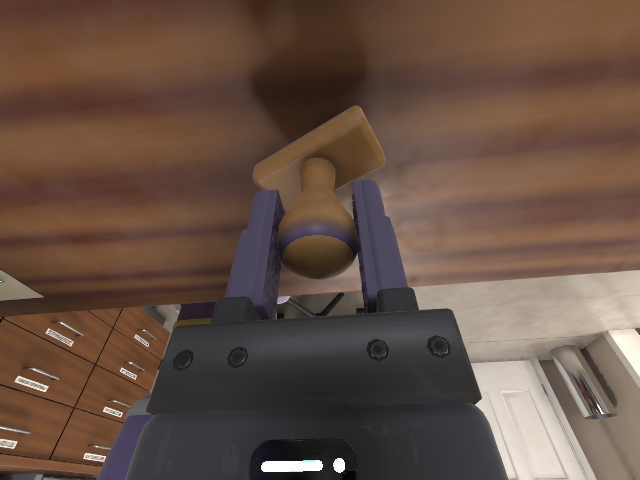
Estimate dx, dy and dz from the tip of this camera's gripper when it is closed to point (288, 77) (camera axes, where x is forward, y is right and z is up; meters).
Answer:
(0.022, -0.015, 0.066)

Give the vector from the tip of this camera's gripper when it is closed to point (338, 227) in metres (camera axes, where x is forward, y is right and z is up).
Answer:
(-0.028, 0.008, -0.013)

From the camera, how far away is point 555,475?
2.07m

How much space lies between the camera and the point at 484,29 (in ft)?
0.45

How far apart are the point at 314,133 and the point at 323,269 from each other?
68mm

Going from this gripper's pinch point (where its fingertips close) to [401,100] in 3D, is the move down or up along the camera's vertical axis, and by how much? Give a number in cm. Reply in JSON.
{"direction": "up", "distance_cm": 5.8}

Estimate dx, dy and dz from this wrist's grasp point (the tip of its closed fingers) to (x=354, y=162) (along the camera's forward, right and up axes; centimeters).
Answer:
(1.0, 1.8, 1.9)

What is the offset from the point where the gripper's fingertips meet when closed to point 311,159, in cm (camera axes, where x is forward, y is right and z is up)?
(0.8, -0.3, 2.0)

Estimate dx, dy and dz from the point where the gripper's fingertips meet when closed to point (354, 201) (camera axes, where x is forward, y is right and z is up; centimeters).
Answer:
(-1.2, 1.5, -0.2)

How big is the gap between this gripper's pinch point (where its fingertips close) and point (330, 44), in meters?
0.08

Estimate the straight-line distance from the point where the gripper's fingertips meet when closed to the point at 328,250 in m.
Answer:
0.04

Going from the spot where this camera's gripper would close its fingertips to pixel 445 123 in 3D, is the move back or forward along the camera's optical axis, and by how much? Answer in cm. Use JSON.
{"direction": "forward", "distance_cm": 4.1}

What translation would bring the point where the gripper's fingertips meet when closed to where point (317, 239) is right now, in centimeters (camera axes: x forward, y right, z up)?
(-3.0, 0.0, -1.8)

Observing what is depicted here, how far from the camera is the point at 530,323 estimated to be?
2051 millimetres

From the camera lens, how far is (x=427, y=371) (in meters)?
0.06

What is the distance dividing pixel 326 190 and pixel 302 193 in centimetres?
1.0

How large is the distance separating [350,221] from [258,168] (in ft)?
0.21

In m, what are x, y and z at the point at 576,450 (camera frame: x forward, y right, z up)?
(2.129, 1.859, -1.526)

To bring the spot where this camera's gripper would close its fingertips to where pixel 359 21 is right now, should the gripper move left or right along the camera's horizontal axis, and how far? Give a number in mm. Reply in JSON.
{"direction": "right", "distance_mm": 19}

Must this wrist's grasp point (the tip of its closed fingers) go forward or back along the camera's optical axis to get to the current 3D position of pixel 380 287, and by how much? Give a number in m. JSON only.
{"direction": "back", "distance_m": 0.044}
